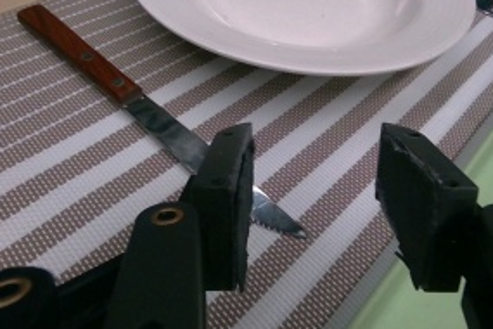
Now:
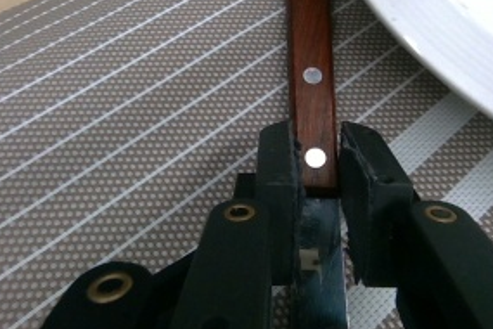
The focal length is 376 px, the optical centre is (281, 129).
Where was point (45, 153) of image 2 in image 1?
out of view
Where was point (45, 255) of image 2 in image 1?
out of view
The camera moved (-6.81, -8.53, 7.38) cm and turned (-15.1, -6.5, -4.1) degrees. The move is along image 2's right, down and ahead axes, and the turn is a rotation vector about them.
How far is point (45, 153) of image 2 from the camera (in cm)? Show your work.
In image 1: out of view, so can't triangulate
Estimated depth ≈ 11.3 cm
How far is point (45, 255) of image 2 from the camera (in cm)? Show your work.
In image 1: out of view, so can't triangulate
Estimated depth ≈ 10.1 cm
